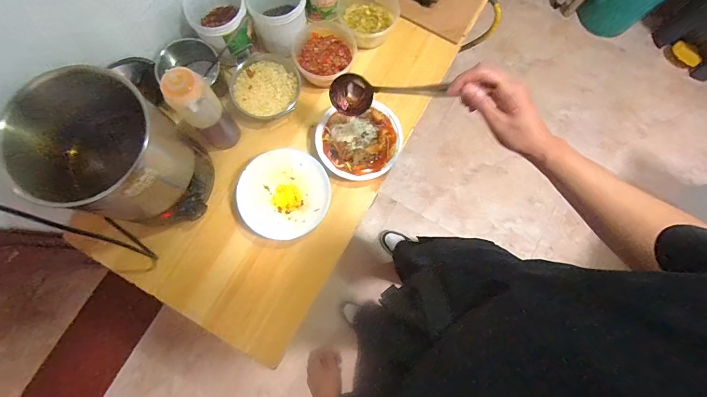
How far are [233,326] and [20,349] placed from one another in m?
1.295

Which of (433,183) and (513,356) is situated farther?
(433,183)

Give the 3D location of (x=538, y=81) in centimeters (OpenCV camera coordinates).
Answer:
(92.5, -58.7, 171.9)

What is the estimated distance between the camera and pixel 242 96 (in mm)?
705

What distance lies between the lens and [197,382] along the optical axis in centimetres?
126.9

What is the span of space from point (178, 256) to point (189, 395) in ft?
2.855

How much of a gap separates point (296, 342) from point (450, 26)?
1153 mm

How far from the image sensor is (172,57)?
2.161 feet

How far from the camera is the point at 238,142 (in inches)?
28.21

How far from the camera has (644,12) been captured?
1.512 meters

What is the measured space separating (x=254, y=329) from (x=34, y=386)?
4.135 ft

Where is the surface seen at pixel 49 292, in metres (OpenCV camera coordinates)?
(-1.207, 0.372, 1.357)

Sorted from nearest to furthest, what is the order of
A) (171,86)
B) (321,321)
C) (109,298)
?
(171,86) < (321,321) < (109,298)

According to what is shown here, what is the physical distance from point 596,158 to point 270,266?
5.471ft

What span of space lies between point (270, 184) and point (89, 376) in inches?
53.95

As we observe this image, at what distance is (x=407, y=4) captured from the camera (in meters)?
0.792

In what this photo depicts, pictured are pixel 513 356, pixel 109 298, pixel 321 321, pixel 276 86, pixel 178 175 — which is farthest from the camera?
pixel 109 298

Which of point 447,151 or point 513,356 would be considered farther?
point 447,151

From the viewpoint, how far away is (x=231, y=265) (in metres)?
0.678

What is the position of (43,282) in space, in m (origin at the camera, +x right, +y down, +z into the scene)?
(-1.227, 0.334, 1.351)

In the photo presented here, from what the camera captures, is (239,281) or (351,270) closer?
(239,281)

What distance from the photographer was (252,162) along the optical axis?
663 millimetres

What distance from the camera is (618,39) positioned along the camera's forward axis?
1673mm
